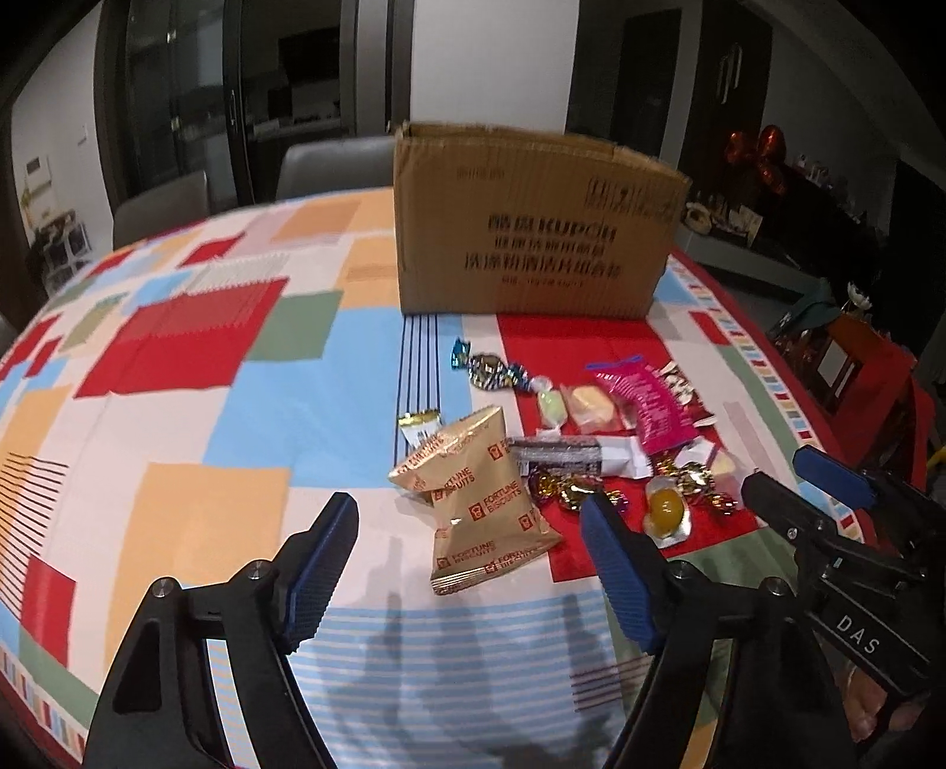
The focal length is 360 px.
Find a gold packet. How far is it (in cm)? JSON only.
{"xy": [491, 527], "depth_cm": 15.3}
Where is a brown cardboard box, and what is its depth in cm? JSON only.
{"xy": [507, 220], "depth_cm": 24.0}
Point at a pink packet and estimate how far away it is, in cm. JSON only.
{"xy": [665, 425], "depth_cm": 20.9}
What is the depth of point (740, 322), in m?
0.35
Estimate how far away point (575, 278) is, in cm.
28.3
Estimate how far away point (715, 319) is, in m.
0.35
